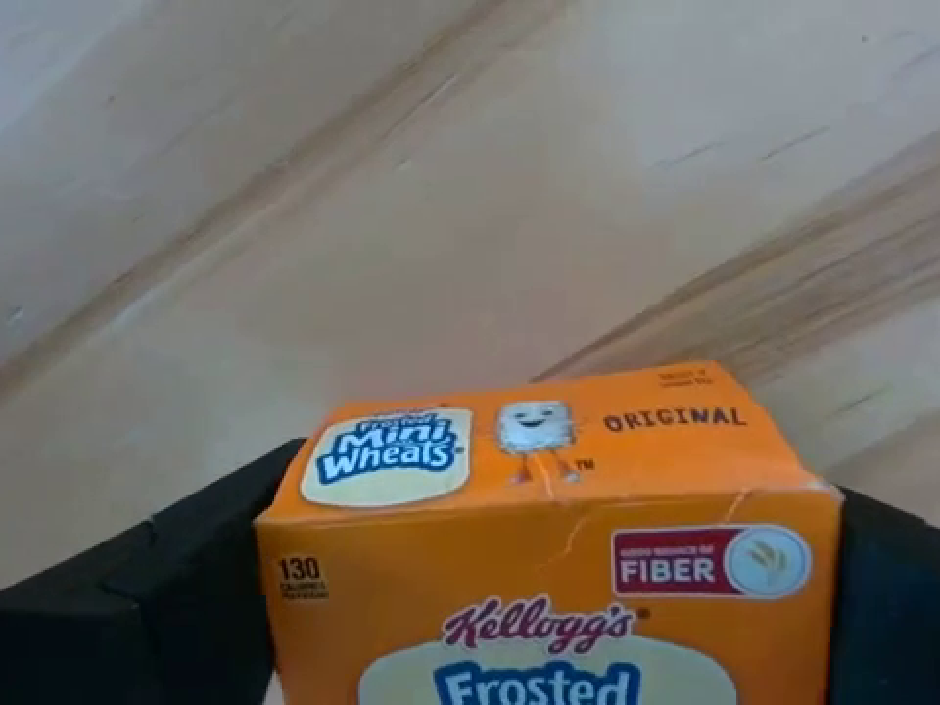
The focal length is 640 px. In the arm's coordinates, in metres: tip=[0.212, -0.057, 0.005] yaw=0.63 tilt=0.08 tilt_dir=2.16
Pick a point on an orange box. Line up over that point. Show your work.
Orange box: pixel (547, 545)
Spot straight below the gripper: (518, 468)
Gap right in the picture: about 0.001 m
Gap up in the picture: about 0.007 m (measured parallel to the ground, though from here the point appears below the landing spot)
Picture right, in the arm's axes = (cos(yaw), sin(yaw)) = (cos(0.63), sin(0.63)) = (0.808, 0.589)
Picture up, in the arm's axes = (-sin(yaw), cos(yaw)) = (-0.589, 0.808)
Move = gap right * picture right + gap up * picture up = 0.001 * (0.808, 0.589) + 0.007 * (-0.589, 0.808) = (-0.003, 0.006) m
New position = tip + move = (0.212, -0.057) + (-0.003, 0.006) = (0.209, -0.051) m
Length of the move = sqrt((-0.003)^2 + 0.006^2) = 0.007 m
Lined up before the move (within 0.02 m)? 0.007 < 0.02, so yes
